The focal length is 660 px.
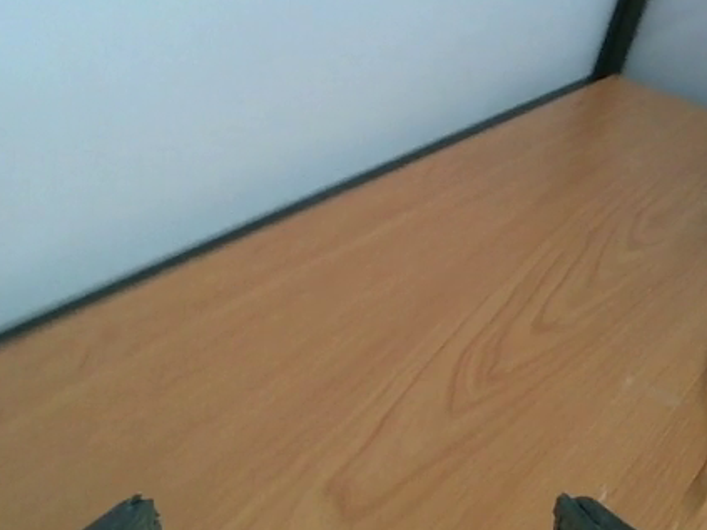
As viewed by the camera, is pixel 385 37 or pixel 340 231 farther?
pixel 385 37

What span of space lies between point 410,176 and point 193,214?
19.2 cm

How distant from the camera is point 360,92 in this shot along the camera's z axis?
0.546 meters

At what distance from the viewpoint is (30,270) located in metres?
0.399

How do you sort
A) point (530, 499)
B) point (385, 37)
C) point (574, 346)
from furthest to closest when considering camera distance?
point (385, 37) → point (574, 346) → point (530, 499)

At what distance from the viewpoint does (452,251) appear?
1.583ft

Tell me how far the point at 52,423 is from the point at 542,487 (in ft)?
0.820

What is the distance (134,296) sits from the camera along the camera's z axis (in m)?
0.406

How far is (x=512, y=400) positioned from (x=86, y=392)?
23.5 cm

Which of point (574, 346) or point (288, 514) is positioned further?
point (574, 346)

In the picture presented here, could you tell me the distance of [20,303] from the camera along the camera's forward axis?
40.6cm

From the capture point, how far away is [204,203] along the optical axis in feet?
1.573

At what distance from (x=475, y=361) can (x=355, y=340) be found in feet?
0.242

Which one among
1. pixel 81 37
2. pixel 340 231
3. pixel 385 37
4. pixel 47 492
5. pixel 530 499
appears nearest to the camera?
pixel 47 492

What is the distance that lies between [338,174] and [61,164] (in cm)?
25.4

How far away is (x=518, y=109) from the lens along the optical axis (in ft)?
2.442

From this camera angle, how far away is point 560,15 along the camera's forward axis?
732 mm

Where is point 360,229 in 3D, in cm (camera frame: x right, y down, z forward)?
(0.5, -2.6, 49.2)

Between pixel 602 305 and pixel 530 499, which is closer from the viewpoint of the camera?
pixel 530 499

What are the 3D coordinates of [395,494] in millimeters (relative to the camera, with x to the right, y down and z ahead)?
(20, 112, 313)

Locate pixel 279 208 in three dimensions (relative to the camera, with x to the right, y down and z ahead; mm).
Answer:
(-60, -46, 540)

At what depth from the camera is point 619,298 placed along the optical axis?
0.459 metres

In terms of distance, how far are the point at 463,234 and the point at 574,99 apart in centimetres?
33.9
